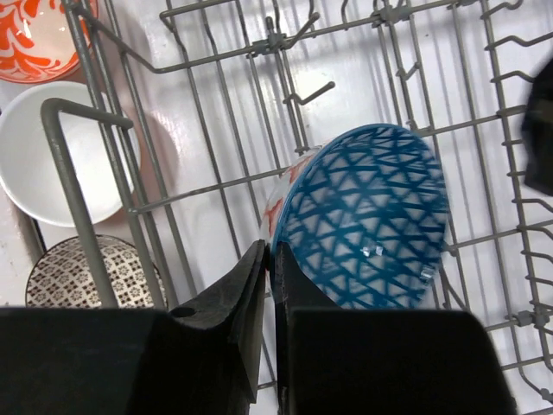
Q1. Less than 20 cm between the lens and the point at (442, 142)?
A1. No

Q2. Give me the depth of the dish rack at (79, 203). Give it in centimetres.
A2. 12.9 cm

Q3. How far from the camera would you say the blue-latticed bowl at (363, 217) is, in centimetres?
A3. 21.0 cm

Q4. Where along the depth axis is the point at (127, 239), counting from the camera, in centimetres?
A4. 33.4 cm

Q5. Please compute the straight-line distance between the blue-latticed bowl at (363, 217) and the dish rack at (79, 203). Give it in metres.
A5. 0.151 m

